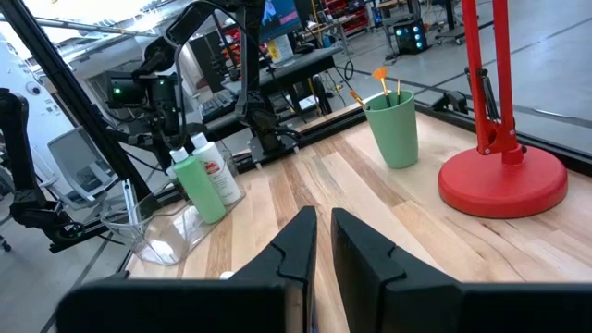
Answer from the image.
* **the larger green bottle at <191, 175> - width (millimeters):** 47
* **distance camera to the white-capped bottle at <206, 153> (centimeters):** 60.5
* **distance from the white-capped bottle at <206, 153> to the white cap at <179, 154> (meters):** 0.058
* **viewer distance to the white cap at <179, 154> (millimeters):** 613
